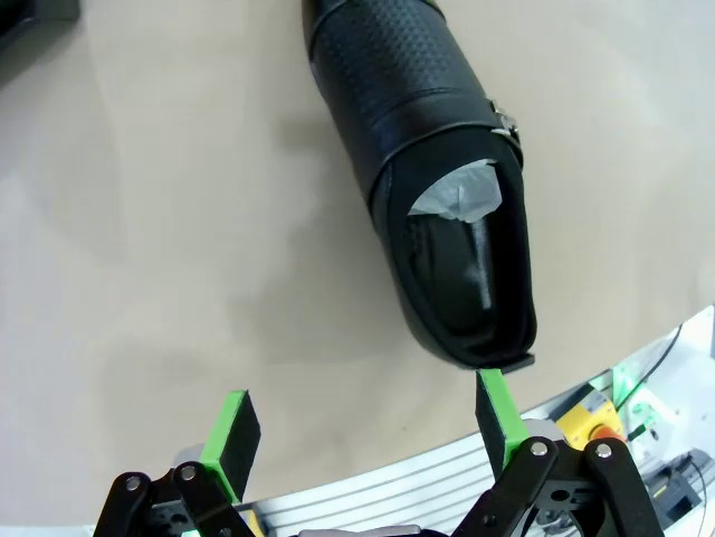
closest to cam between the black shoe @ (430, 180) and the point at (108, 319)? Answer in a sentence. Of the black shoe @ (430, 180) and the point at (108, 319), the one in front from the camera's view is the black shoe @ (430, 180).
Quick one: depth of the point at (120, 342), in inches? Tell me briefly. The depth of the point at (120, 342) is 10.0 in.
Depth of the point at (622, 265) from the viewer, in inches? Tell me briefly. The point at (622, 265) sits 11.5 in from the camera.
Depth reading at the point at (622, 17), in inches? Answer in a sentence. The z-distance from the camera to the point at (622, 17) is 9.4 in.
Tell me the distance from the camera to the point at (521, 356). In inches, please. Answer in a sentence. The z-distance from the camera to the point at (521, 356) is 7.2 in.
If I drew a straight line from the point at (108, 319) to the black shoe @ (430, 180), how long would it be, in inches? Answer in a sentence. Going straight from the point at (108, 319) to the black shoe @ (430, 180) covers 9.3 in.
